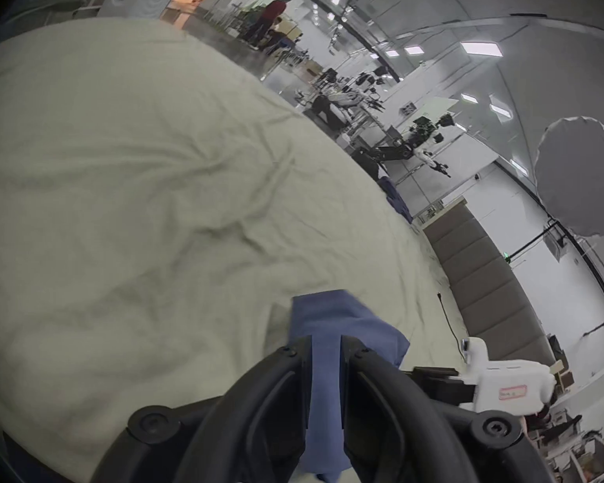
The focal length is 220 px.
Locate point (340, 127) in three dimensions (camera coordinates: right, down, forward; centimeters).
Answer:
(68.0, -217.1, 383.5)

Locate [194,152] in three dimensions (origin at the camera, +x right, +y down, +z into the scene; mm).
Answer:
(-155, -125, 281)

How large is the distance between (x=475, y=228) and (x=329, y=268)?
1208 millimetres

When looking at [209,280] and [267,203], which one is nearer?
[209,280]

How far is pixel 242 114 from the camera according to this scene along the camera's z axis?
46.6cm

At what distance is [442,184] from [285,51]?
539.1cm

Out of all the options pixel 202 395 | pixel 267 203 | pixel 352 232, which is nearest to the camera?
pixel 202 395

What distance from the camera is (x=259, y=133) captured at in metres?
0.465

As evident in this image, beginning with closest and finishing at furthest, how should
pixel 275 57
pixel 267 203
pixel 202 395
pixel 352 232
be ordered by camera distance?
pixel 202 395 < pixel 267 203 < pixel 352 232 < pixel 275 57

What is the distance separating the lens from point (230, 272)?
22.0cm

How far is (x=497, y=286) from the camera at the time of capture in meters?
0.807

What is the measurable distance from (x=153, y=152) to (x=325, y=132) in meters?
3.686

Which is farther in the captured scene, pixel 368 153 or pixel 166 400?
pixel 368 153

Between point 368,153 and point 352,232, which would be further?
point 368,153

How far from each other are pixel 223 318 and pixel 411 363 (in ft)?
1.191

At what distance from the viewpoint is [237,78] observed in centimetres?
62.1

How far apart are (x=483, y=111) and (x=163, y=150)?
929.3 cm

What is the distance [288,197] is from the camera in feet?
1.277

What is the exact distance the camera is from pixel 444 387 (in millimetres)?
174

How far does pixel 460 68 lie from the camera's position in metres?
3.863

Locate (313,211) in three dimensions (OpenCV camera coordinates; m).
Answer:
(0.022, -0.058, 0.426)

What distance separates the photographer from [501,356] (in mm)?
634

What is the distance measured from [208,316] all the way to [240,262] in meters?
0.074
